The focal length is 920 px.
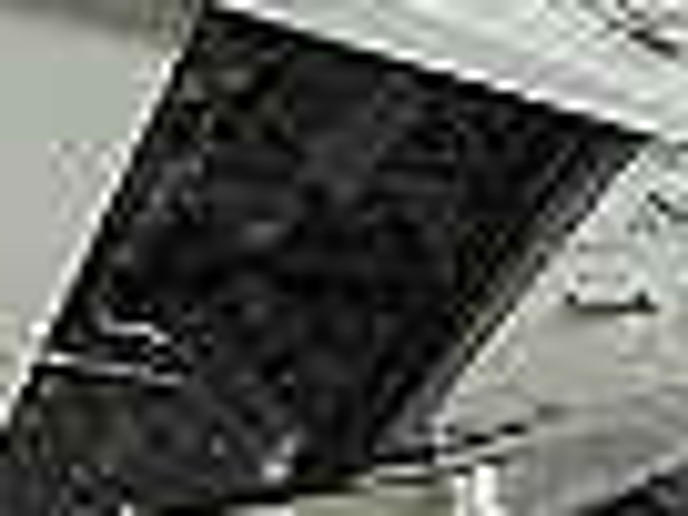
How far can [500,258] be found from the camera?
0.919m

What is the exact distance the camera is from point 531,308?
1.020 m

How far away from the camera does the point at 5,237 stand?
0.511m

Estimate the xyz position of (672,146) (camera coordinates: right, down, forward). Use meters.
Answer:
(0.336, -0.113, 0.949)

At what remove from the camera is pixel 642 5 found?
1294mm

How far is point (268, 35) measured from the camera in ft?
1.678

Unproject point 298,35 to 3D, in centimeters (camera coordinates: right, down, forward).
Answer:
(-2.6, -12.6, 52.8)

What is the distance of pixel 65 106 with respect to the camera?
468 millimetres

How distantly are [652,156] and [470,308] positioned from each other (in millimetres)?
239

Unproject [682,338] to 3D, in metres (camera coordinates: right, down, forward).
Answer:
(0.530, 0.128, 1.440)

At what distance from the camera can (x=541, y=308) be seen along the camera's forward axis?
1035mm

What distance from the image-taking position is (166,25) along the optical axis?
0.467 metres

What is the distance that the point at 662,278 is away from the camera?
4.084ft
